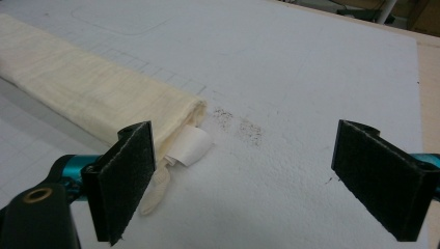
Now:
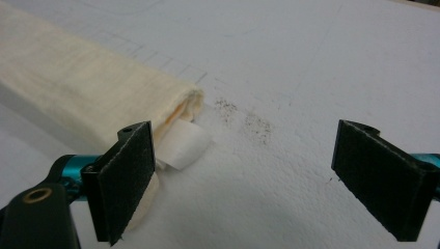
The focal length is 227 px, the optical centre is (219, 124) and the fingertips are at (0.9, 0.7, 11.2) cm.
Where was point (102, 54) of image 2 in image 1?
[119, 70]
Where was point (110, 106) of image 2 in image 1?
[132, 114]
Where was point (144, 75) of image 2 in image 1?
[158, 88]
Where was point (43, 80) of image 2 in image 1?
[70, 92]
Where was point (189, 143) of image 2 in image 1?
[195, 144]
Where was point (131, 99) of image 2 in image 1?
[149, 108]
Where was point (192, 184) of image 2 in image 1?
[196, 177]
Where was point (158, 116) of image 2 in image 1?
[174, 121]
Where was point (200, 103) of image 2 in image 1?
[203, 111]
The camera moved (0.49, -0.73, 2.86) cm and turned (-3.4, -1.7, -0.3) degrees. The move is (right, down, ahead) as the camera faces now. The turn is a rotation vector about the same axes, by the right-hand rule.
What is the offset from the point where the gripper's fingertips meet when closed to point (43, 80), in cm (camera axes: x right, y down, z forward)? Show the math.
In image 1: (70, 92)
Lens distortion: small
With the camera's turn undone = (70, 92) rotated by (3.4, 1.7, 0.3) degrees = (78, 78)
Disparity in x = 78 - 43 = 35 px
Pixels from centre = 78 - 219 = -141 px
Depth = (focal length * move right - pixels from centre * move ahead) / disparity = (227 * 0.49 - (-141) * 2.86) / 35 = (111.23 - (-403.26)) / 35 = 514.49 / 35 = 14.7 cm
Right of the camera: about -11.6 cm
Down from the camera: about -2.9 cm
From the fingertips = (right, down, depth) - fingertips = (-11.6, -2.9, 14.7) - (0.9, 0.7, 11.2) = (-12.5, -3.6, 3.5) cm
Would the fingertips close on that exact spot? no
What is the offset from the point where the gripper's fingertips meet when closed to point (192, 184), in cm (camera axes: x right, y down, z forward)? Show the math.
In image 1: (196, 177)
Lens distortion: small
With the camera's turn undone = (196, 177) rotated by (3.4, 1.7, 0.3) degrees = (203, 163)
Disparity in y = 163 - 184 = -21 px
Pixels from centre = 163 - 124 = 39 px
Depth = (focal length * move down - pixels from centre * move ahead) / disparity = (227 * (-0.73) - 39 * 2.86) / (-21) = (-165.71 - 111.54) / (-21) = -277.25 / (-21) = 13.2 cm
Right of the camera = (x - centre x) * depth / focal length = (192 - 219) * 13.2 / 227 = -1.6 cm
Down from the camera = (y - centre y) * depth / focal length = (184 - 124) * 13.2 / 227 = 3.5 cm
From the fingertips = (right, down, depth) - fingertips = (-1.6, 3.5, 13.2) - (0.9, 0.7, 11.2) = (-2.5, 2.8, 2.0) cm
Would the fingertips close on that exact spot? no
